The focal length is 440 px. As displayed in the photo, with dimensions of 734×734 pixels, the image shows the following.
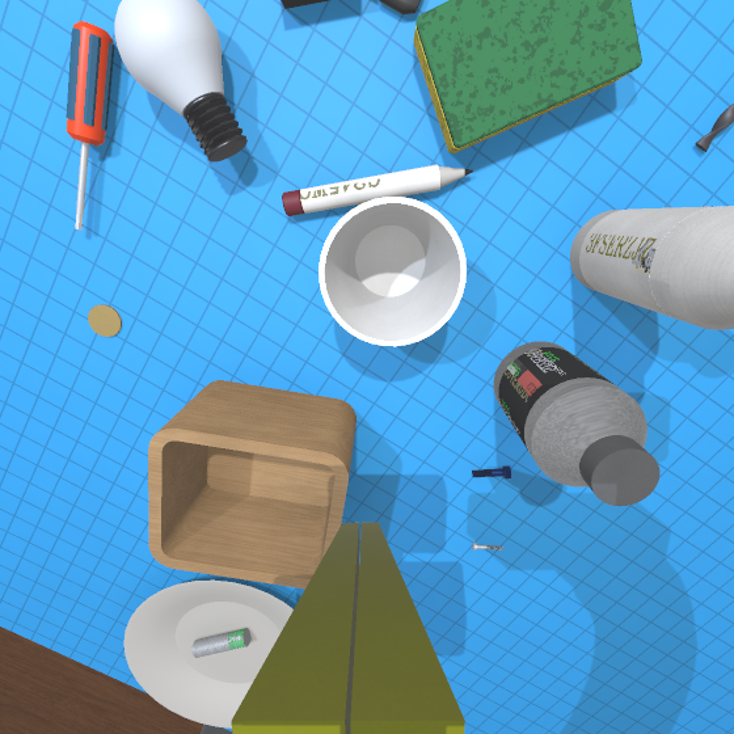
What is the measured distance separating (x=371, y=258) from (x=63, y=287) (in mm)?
215

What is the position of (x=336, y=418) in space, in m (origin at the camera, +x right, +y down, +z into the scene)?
(-0.021, 0.035, 0.296)

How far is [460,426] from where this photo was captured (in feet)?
1.083

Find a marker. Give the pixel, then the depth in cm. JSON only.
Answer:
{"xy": [370, 189], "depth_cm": 26.6}

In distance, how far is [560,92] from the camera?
9.19 inches

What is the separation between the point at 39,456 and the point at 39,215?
0.187 m

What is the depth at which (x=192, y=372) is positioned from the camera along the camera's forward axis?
12.75 inches

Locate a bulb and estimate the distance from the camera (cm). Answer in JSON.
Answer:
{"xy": [180, 67], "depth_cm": 22.2}

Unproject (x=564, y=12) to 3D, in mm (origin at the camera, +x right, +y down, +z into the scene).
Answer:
(99, -179, 222)

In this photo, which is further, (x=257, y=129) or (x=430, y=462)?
(x=430, y=462)

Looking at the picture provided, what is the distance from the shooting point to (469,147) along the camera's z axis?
0.270 m

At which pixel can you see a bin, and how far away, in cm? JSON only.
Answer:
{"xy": [248, 490], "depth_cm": 35.1}

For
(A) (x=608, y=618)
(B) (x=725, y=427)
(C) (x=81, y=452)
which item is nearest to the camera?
(B) (x=725, y=427)

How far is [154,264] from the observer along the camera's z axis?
29.9 centimetres

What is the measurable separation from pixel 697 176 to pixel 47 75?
39.9 cm

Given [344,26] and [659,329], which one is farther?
[659,329]

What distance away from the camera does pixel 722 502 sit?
1.125 feet

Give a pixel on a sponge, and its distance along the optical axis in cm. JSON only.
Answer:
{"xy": [519, 59], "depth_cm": 22.9}

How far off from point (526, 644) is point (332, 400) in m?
0.291

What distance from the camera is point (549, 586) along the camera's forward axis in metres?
0.375

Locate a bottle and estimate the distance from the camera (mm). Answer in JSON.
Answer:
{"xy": [577, 424], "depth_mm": 218}

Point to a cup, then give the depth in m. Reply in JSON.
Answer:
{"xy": [392, 271], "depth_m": 0.291}

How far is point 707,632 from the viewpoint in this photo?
38.5 cm
